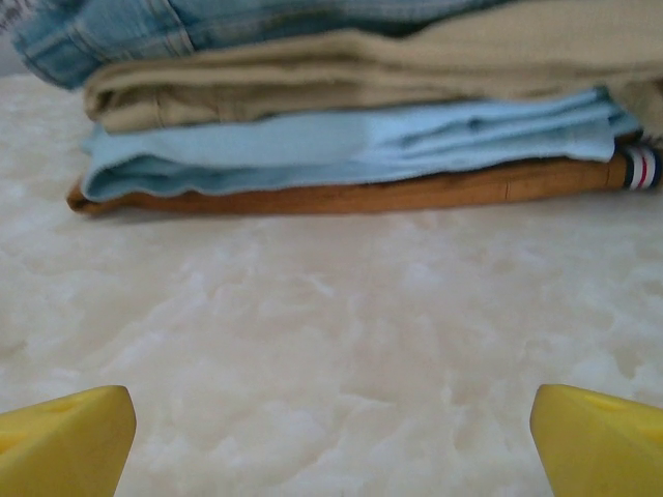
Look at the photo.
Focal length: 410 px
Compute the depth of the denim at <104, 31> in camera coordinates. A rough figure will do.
204 mm

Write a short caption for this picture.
A neat pile of folded fabrics waits on a marble-patterned surface before an open yellow gripper.

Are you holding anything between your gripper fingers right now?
No, there is nothing between the gripper fingers.

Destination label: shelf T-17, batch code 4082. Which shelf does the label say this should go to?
The label says it should go to shelf T-17.

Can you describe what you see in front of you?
A stack of folded fabric items, which look like clothes, sits on a cream, marble-patterned surface. From top to bottom the stack shows blue denim, tan, light blue and rusty brown layers. Two yellow gripper fingers are visible at the lower left and right corners.

